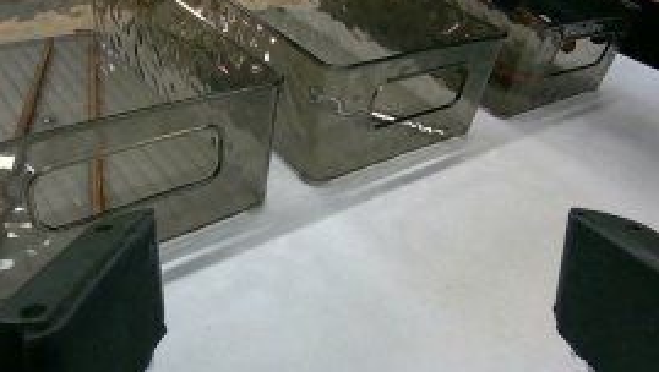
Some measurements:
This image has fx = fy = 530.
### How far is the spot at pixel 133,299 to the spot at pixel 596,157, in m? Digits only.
0.390

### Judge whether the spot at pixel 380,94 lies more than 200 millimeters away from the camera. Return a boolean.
True

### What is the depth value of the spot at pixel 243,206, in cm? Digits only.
28.0

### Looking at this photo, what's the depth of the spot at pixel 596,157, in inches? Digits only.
15.6

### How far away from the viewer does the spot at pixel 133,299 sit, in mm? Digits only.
84

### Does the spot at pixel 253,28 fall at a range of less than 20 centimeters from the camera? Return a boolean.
False

